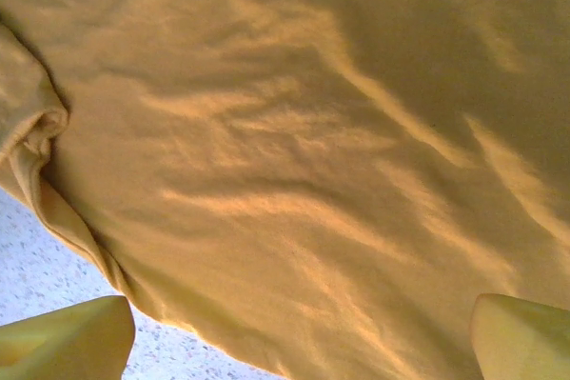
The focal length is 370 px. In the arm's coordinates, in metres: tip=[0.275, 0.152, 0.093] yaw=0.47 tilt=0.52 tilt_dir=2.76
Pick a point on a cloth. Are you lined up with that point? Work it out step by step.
Cloth: pixel (324, 144)
Spot straight below the gripper: (363, 240)
Gap right in the image ~ -0.018 m
Gap up in the image ~ 0.044 m
Image right, in the arm's axes = (cos(yaw), sin(yaw)) = (cos(0.47), sin(0.47)) = (0.892, 0.453)
Image up, in the arm's axes = (-sin(yaw), cos(yaw)) = (-0.453, 0.892)
Move = gap right * image right + gap up * image up = -0.018 * (0.892, 0.453) + 0.044 * (-0.453, 0.892) = (-0.036, 0.031) m
Target = tip + move = (0.275, 0.152) + (-0.036, 0.031) = (0.239, 0.183) m
Length of the move = sqrt((-0.036)**2 + 0.031**2) = 0.048 m
Lined up (within 0.02 m)? 0.048 >= 0.02, so no
